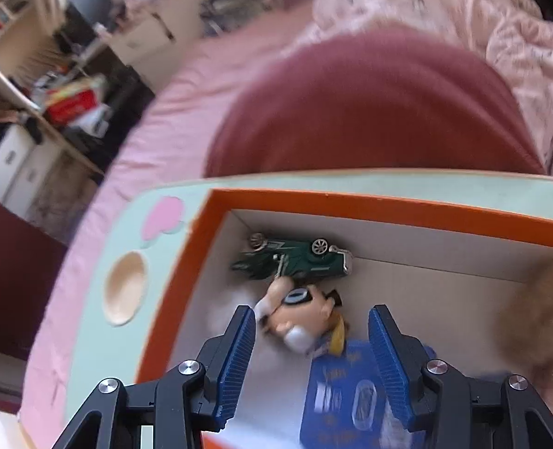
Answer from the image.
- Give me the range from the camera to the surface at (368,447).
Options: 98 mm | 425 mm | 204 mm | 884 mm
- 98 mm
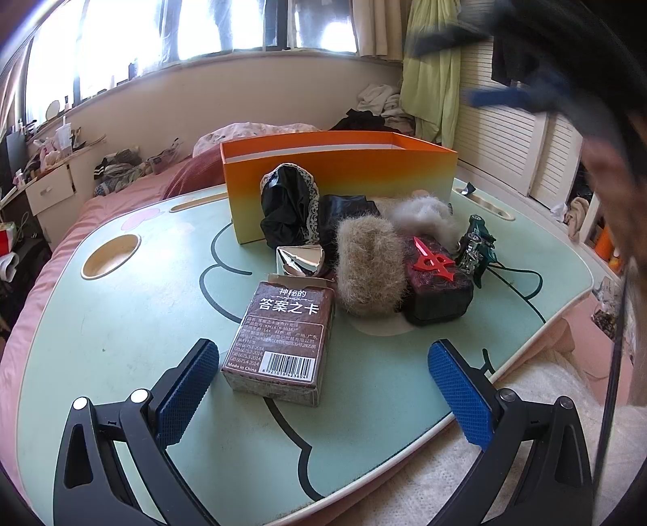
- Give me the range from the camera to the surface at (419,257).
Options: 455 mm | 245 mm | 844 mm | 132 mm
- 132 mm
